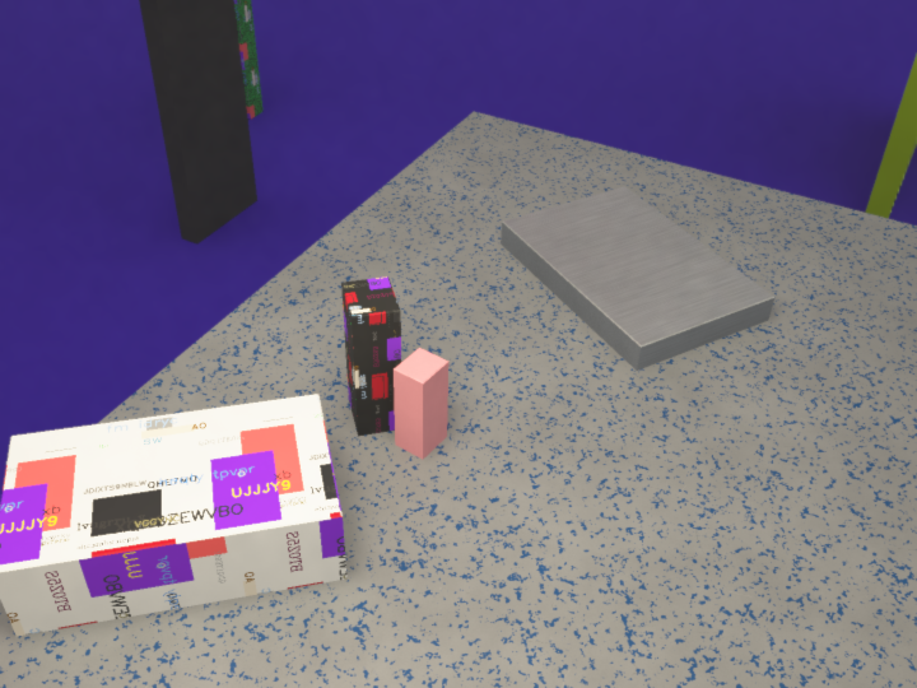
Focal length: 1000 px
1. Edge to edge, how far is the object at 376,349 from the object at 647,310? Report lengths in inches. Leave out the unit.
6.4
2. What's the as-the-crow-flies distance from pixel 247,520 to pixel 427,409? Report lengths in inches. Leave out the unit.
5.4
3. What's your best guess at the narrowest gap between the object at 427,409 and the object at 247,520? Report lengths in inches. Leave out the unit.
1.8
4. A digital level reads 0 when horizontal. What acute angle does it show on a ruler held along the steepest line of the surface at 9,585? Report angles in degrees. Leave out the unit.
90
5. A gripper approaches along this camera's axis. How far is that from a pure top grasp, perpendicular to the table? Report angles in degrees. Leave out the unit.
51
